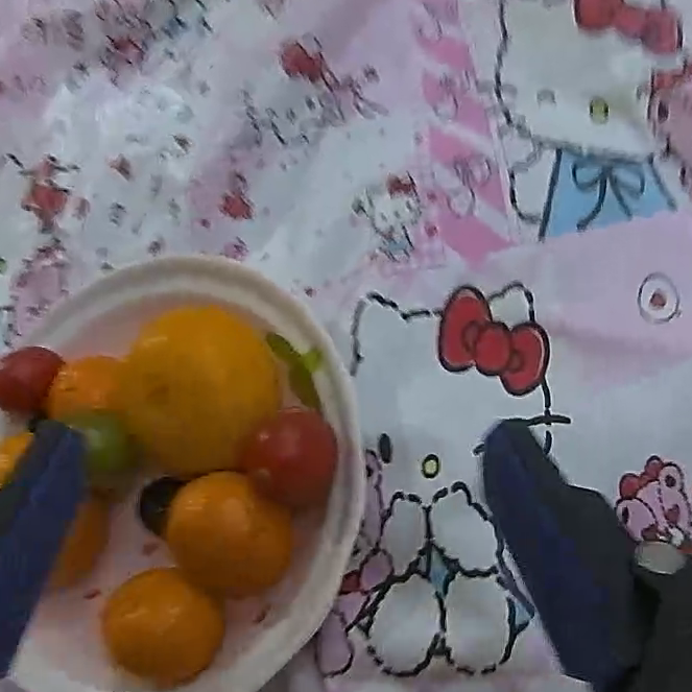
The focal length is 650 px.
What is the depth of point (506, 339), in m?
0.207
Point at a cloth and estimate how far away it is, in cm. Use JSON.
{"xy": [671, 69], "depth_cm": 21.6}
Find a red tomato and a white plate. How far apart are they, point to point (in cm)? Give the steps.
Red tomato: at (288, 455), depth ~ 19.8 cm
White plate: at (62, 663), depth ~ 20.9 cm
Difference in the image plane ~ 13.3 cm
Depth difference = 20.9 - 19.8 = 1.1 cm
Straight-line distance = sqrt(difference in the image plane**2 + depth difference**2) = sqrt(13.3**2 + 1.1**2) = 13.3 cm
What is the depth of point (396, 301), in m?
0.236
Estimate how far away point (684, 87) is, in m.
0.209
